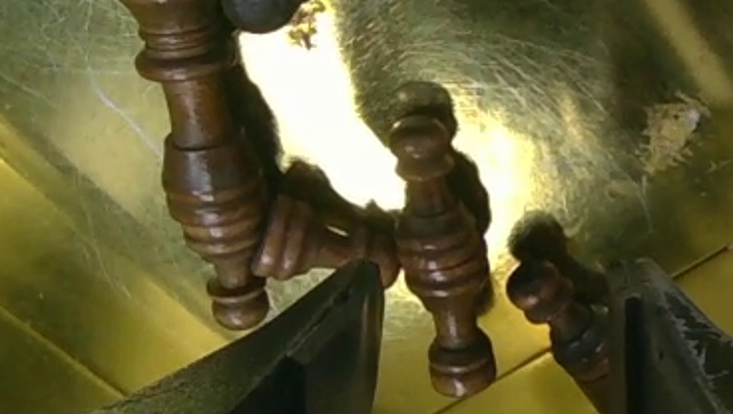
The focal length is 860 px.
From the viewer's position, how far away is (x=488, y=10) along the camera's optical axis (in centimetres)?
15.3

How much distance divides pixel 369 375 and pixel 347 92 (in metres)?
0.055

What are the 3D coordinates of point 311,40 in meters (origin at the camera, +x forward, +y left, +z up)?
(0.161, 0.010, 0.031)

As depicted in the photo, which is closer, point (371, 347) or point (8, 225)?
point (371, 347)

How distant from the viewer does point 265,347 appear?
0.351 feet

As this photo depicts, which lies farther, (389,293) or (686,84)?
(389,293)

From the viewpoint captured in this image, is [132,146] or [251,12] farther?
[132,146]

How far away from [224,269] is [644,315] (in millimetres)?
87

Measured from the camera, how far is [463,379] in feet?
0.593

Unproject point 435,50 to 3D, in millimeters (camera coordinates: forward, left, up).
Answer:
(159, -13, 29)

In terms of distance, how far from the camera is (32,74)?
17.2 cm

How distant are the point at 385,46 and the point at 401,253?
0.041 metres

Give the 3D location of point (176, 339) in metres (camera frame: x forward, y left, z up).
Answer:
(0.205, 0.040, -0.029)

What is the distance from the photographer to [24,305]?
0.665 ft

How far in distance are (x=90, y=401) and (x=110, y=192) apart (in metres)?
0.052

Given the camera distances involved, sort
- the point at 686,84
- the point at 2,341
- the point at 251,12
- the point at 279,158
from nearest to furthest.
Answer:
the point at 251,12 < the point at 686,84 < the point at 279,158 < the point at 2,341

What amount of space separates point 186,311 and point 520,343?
73 millimetres

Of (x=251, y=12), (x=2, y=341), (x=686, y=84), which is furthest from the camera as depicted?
(x=2, y=341)

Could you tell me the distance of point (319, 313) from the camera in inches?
4.67

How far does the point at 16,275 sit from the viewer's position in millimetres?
198

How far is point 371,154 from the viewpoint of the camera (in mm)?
172

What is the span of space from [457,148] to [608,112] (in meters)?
0.031

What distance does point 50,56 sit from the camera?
0.170 metres
